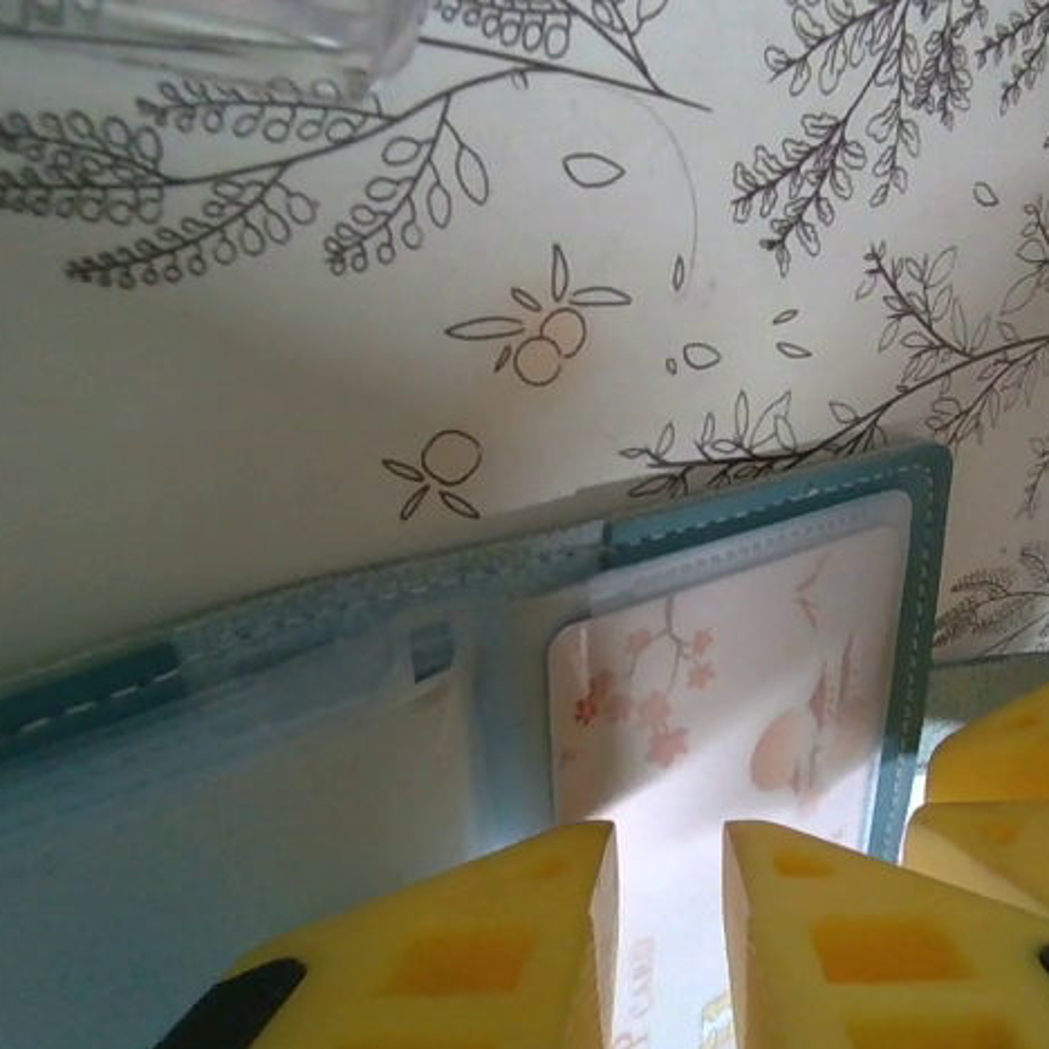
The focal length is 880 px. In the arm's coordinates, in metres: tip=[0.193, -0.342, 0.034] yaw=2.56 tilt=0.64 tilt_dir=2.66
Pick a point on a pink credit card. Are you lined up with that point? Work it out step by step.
Pink credit card: pixel (716, 695)
Where the gripper would land if it went straight down: (609, 800)
Offset right in the image ≈ 0.017 m
Offset up in the image ≈ 0.007 m
Image right, in the arm's axes = (cos(yaw), sin(yaw)) = (cos(2.56), sin(2.56)) = (-0.836, 0.549)
Image up, in the arm's axes = (-sin(yaw), cos(yaw)) = (-0.549, -0.836)
Move = offset right × image right + offset up × image up = 0.017 × (-0.836, 0.549) + 0.007 × (-0.549, -0.836) = (-0.018, 0.003) m
Target = tip + move = (0.193, -0.342) + (-0.018, 0.003) = (0.175, -0.339) m
Length of the move = √((-0.018)² + 0.003²) = 0.018 m
Lined up (within 0.02 m)? 0.018 < 0.02, so yes
